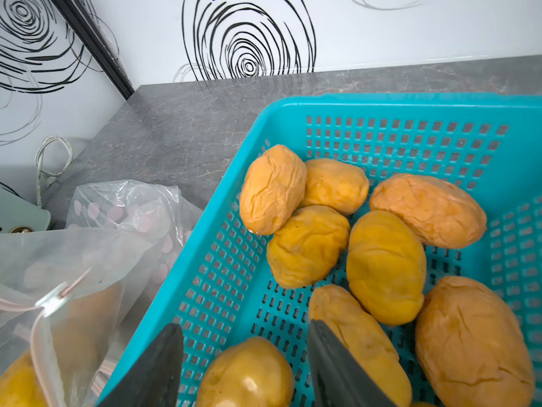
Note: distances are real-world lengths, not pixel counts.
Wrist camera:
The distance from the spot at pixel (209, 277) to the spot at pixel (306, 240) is 9.8 cm.
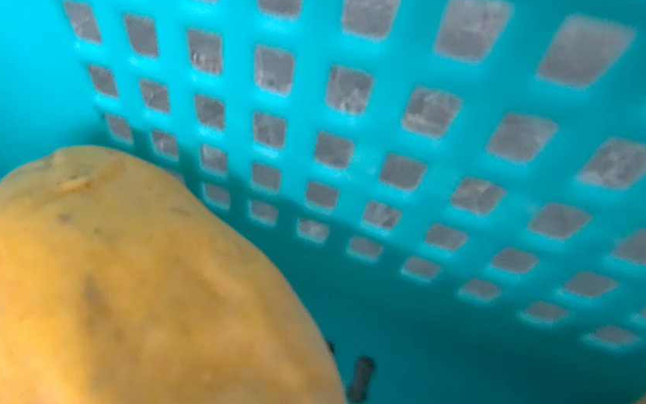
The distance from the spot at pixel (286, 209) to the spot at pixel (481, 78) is 4.2 cm.
